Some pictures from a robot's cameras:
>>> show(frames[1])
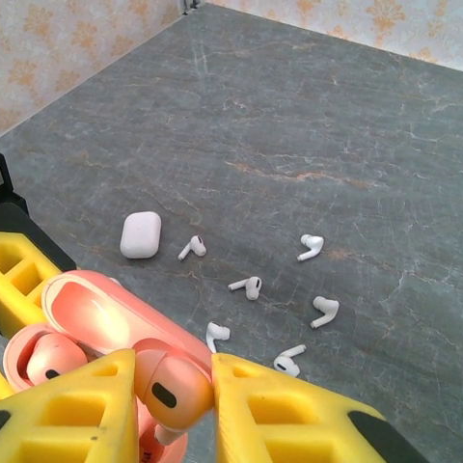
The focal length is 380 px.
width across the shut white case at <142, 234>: 1.7 in
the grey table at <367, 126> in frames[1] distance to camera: 18.9 in
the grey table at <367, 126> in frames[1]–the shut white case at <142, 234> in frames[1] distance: 12.5 in
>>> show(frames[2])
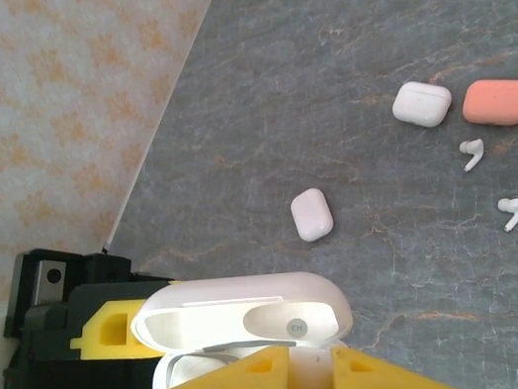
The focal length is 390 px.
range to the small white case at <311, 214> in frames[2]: 17.6 in
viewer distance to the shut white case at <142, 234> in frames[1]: 16.8 in
